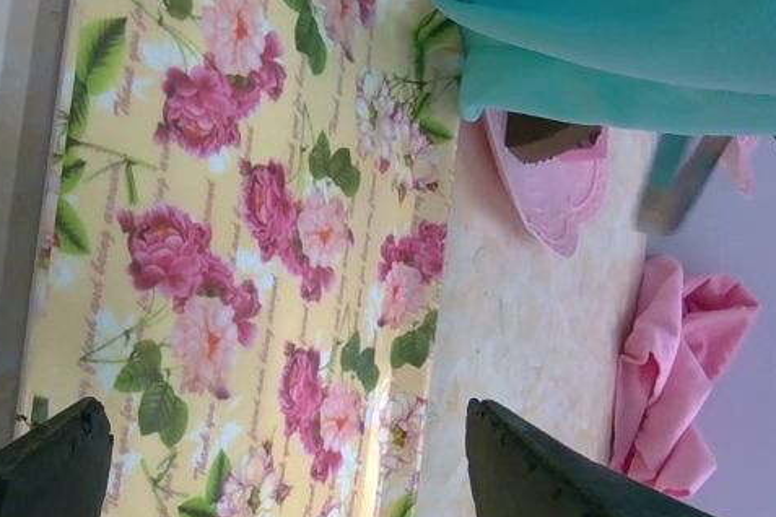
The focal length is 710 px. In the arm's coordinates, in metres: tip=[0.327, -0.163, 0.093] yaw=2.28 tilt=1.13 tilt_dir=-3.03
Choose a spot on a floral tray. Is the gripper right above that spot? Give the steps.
Floral tray: pixel (233, 308)
Where the gripper would land: (77, 389)
Error right in the image ≈ 0.062 m
Error up in the image ≈ 0.023 m
Image right, in the arm's axes = (cos(yaw), sin(yaw)) = (cos(2.28), sin(2.28)) = (-0.651, 0.759)
Image up, in the arm's axes = (-sin(yaw), cos(yaw)) = (-0.759, -0.651)
Move = error right × image right + error up × image up = 0.062 × (-0.651, 0.759) + 0.023 × (-0.759, -0.651) = (-0.058, 0.032) m
Target = tip + move = (0.327, -0.163) + (-0.058, 0.032) = (0.269, -0.131) m
Distance to move = √((-0.058)² + 0.032²) = 0.066 m
Lined up (within 0.02 m)? 0.066 ≥ 0.02, so no
